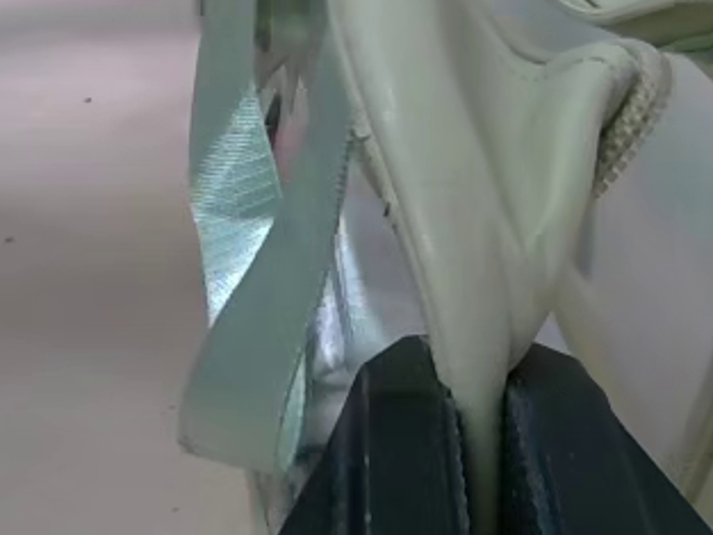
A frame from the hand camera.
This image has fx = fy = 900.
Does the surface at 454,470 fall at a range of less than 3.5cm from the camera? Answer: Nope.
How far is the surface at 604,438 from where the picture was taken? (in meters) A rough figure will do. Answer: Roughly 0.07m.
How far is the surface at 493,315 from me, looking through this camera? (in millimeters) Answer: Roughly 79mm.
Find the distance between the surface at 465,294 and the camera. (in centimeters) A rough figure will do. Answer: Roughly 8cm.
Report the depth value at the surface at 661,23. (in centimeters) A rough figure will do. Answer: Roughly 10cm.
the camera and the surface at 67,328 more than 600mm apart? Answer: Nope.
